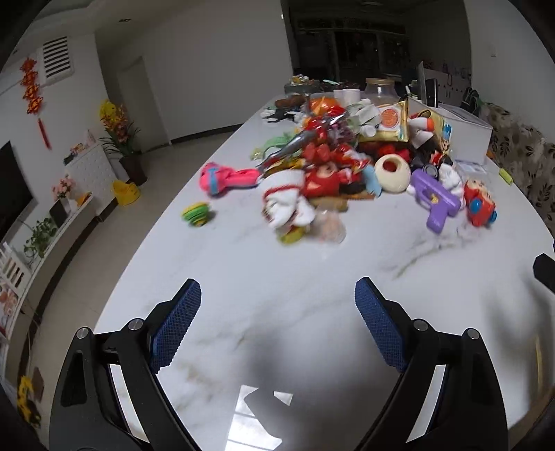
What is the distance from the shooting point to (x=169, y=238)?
302 mm

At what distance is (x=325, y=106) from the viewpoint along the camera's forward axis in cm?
29.5

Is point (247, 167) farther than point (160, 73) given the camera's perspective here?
No

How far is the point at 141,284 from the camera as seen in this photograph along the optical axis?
0.240 metres

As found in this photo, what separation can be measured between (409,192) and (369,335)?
0.232m

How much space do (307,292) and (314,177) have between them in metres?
0.152

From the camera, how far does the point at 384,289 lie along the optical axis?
0.624ft

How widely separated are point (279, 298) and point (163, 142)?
416.6 centimetres

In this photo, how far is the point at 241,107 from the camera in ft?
9.601

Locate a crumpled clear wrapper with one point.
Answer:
(330, 226)

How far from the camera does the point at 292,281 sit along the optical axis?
0.217m

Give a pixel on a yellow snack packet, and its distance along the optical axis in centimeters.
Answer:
[389, 121], 30.6 centimeters

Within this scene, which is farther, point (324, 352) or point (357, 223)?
point (357, 223)

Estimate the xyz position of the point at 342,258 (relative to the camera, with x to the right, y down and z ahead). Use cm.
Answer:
(7.1, 3.7, 22.8)

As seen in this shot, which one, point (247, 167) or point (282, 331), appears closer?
point (282, 331)

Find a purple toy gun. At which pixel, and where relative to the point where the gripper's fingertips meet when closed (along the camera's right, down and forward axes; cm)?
(437, 201), offset (22.5, -6.9, 10.8)

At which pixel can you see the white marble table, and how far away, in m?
(278, 278), 0.224 m

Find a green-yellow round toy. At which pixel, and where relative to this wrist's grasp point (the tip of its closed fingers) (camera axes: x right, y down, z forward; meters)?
[196, 213], offset (-0.120, -0.053, 0.166)

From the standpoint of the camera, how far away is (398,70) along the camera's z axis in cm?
323.2

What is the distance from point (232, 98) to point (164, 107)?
48.77 inches

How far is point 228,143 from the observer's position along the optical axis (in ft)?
1.915

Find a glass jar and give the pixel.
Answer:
[380,92]

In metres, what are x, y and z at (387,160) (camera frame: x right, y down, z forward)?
(0.172, -0.103, 0.294)
